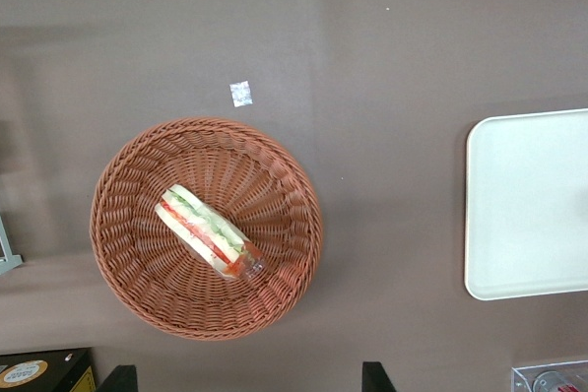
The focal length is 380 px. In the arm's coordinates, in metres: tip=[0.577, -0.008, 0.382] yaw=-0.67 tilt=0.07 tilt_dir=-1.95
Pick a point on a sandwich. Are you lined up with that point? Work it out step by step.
Sandwich: pixel (209, 234)
Going straight down, the gripper lands at: (259, 205)
Offset right in the picture ≈ -0.057 m
Offset up in the picture ≈ -0.018 m
Picture right, in the arm's axes = (cos(yaw), sin(yaw)) = (cos(-0.67), sin(-0.67)) = (0.784, -0.621)
Picture up, in the arm's axes = (-sin(yaw), cos(yaw)) = (0.621, 0.784)
Move = offset right * picture right + offset up * picture up = -0.057 * (0.784, -0.621) + (-0.018) * (0.621, 0.784) = (-0.056, 0.021) m
New position = tip + move = (0.577, -0.008) + (-0.056, 0.021) = (0.521, 0.013) m
Length of the move = sqrt((-0.056)^2 + 0.021^2) = 0.060 m
Lined up (within 0.02 m)? 0.060 >= 0.02, so no
